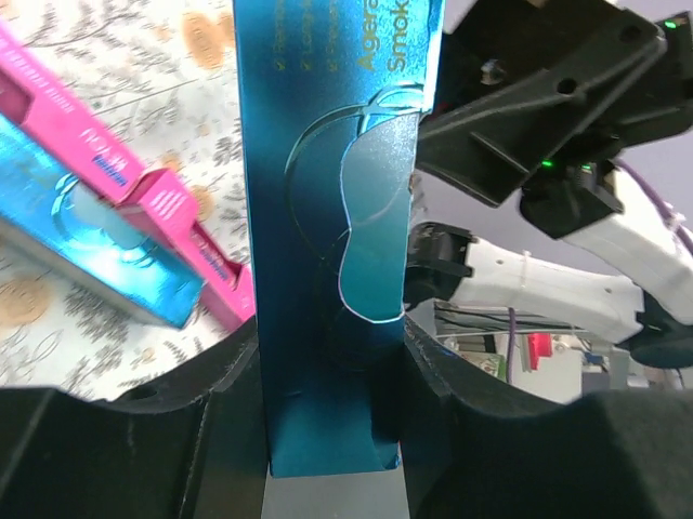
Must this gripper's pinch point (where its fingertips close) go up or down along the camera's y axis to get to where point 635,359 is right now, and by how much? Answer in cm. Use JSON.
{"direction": "down", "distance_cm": 9.1}

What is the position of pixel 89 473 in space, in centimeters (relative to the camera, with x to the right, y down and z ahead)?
(-3.7, 3.1, 6.2)

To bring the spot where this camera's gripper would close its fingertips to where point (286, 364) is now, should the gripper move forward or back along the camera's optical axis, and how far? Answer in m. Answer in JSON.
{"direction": "back", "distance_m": 0.043}

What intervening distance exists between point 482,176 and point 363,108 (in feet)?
0.468

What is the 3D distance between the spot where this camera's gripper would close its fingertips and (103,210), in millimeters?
161

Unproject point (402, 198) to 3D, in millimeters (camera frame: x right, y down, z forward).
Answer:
(14, -14, 95)

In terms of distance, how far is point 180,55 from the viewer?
1.111 feet

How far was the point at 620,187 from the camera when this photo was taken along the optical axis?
0.349 metres

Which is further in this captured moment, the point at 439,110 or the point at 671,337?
the point at 671,337

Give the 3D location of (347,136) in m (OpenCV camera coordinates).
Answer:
(0.002, -0.027, 0.089)

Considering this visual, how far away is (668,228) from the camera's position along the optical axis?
369mm

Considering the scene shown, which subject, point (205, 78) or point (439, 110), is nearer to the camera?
point (439, 110)

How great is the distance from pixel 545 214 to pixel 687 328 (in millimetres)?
225

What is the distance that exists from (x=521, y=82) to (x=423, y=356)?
0.146 meters

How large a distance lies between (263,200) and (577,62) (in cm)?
17.1

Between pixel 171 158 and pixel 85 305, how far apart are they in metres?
0.128

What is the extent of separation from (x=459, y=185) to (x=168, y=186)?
7.59 inches

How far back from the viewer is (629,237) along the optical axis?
0.355 meters

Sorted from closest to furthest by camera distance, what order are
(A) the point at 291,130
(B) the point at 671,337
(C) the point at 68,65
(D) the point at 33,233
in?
1. (A) the point at 291,130
2. (D) the point at 33,233
3. (C) the point at 68,65
4. (B) the point at 671,337

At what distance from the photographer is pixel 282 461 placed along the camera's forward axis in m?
0.116

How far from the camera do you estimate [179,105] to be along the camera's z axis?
1.106 ft

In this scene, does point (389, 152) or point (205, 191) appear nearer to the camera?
point (389, 152)

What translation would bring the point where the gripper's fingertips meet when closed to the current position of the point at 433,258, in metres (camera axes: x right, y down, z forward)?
(0.106, -0.023, 0.318)

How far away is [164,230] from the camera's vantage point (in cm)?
28.4

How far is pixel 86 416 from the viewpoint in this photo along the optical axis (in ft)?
0.204

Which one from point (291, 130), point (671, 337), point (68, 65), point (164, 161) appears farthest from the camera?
point (671, 337)

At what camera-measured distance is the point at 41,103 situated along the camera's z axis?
218mm
